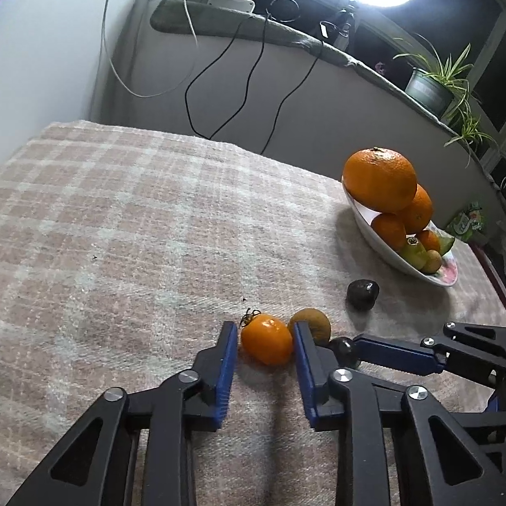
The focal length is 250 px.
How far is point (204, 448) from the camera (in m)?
0.087
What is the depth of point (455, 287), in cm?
28.3
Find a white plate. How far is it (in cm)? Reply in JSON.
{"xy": [446, 277], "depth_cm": 22.5}
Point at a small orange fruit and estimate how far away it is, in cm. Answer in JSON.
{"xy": [387, 225], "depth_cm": 21.9}
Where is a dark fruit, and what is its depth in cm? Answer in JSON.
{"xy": [362, 292], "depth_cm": 17.3}
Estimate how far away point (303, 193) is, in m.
0.264
